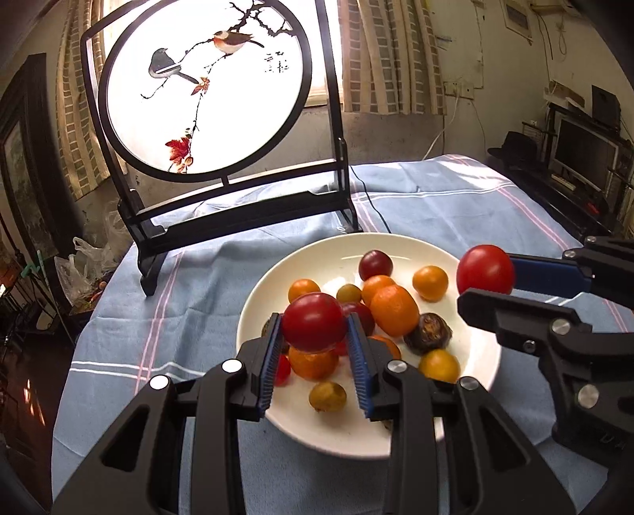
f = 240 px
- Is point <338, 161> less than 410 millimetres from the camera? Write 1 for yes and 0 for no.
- 1
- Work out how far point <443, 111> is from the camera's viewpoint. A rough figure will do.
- ~727 millimetres
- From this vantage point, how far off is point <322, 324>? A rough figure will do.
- ~107 millimetres
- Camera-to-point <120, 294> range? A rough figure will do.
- ~314 millimetres
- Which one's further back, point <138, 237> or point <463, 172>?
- Point <463, 172>
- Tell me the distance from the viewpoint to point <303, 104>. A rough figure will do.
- ~281 millimetres
